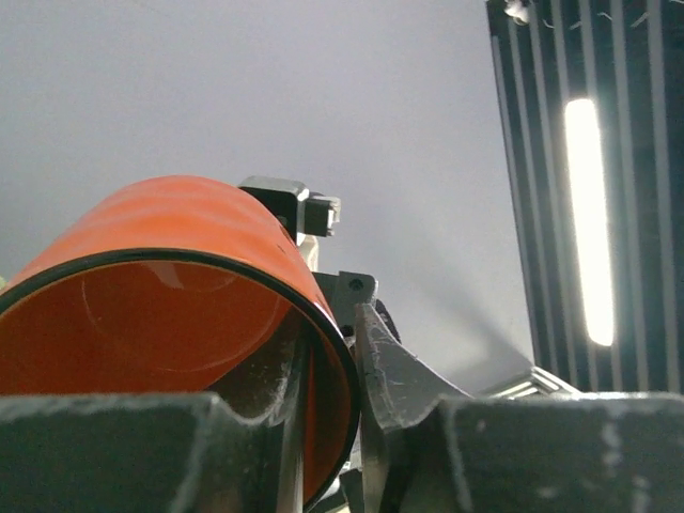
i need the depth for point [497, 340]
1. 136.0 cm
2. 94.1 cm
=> 2. 94.1 cm
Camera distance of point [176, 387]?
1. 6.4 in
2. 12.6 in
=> 1. 6.4 in
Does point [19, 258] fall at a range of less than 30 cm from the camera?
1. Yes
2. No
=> 2. No
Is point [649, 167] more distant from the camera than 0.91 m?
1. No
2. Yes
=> 2. Yes
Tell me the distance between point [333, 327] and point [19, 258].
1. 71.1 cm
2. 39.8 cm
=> 1. 71.1 cm
